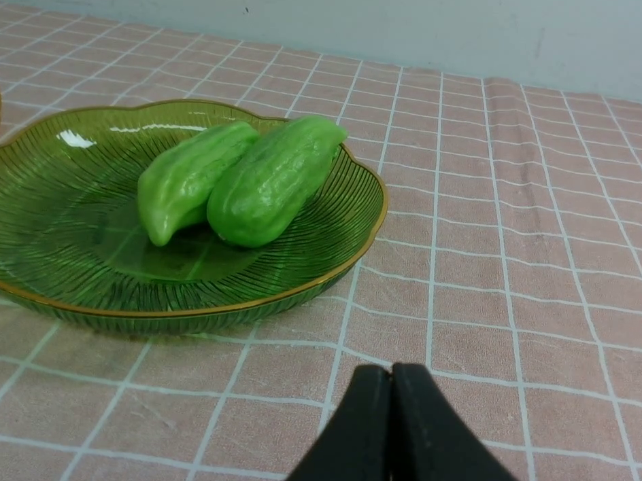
Tell me how far into the scene pixel (336, 20) sits, measured from the camera.
Answer: 72.9 cm
Does pixel (326, 276) appear deeper in the image than pixel (472, 137)?
Answer: no
Between pixel (579, 439) and pixel (472, 137), what's the distance?
Answer: 35.7 cm
between pixel (237, 161) and pixel (579, 439) which is further from camera
Answer: pixel (237, 161)
Is pixel (120, 198) farther from the camera than pixel (616, 357)?
Answer: yes
How much is the distance from pixel (237, 161) to pixel (336, 20)?
Answer: 37.8 cm
